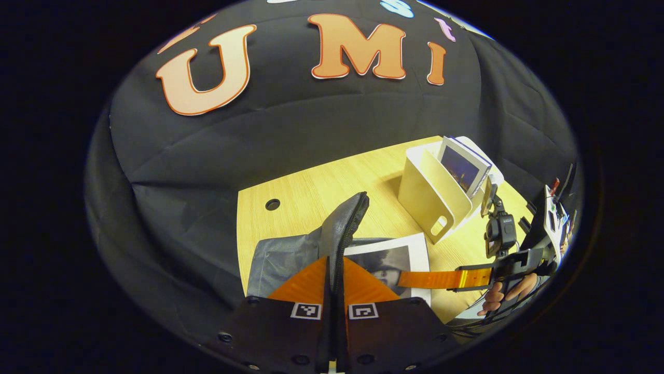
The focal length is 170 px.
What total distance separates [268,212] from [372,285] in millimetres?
520

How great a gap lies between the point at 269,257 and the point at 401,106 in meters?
0.808

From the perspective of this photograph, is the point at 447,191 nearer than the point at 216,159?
Yes

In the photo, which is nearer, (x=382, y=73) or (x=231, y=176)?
(x=382, y=73)

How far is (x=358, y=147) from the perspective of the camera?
71.3 centimetres

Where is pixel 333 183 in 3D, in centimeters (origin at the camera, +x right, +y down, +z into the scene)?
(0.9, -3.6, 62.9)

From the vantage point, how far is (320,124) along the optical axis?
55.5 cm

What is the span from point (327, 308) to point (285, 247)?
1.258ft

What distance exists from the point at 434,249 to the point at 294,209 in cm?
47.1

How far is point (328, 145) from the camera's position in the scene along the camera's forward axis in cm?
64.2

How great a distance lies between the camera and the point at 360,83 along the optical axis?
46.1 cm

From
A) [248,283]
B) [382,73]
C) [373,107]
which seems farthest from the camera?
[373,107]

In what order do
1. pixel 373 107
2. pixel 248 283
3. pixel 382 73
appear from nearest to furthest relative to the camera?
1. pixel 248 283
2. pixel 382 73
3. pixel 373 107

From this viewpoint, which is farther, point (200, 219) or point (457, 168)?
point (200, 219)

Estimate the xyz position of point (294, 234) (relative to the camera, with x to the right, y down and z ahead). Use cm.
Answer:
(-10.9, 14.6, 47.8)

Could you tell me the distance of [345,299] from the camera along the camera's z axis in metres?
0.077

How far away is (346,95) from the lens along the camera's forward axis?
19.23 inches

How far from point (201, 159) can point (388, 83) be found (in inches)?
30.39

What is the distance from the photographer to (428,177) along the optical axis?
453 mm

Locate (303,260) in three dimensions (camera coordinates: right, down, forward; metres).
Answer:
(-0.070, 0.197, 0.381)

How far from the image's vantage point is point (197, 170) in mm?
479

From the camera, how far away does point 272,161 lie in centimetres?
60.2

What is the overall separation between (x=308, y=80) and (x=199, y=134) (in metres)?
0.405
